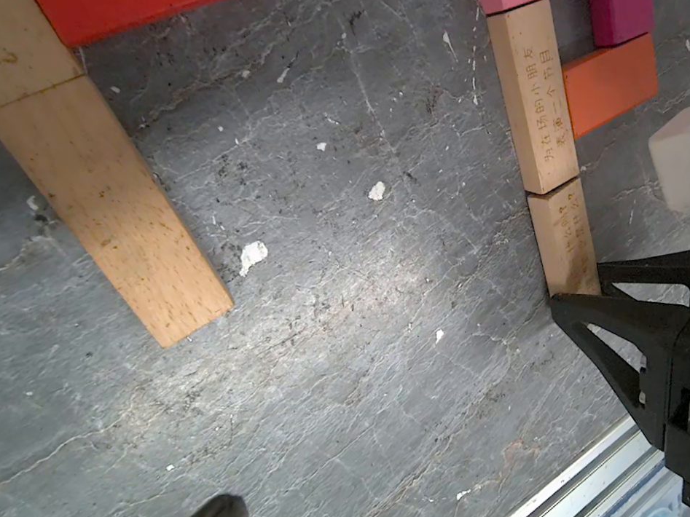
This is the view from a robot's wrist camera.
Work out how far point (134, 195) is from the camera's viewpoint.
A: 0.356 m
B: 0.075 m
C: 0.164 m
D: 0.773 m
C
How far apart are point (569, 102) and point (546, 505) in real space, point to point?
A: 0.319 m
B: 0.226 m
B
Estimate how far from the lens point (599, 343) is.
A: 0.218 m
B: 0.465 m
A
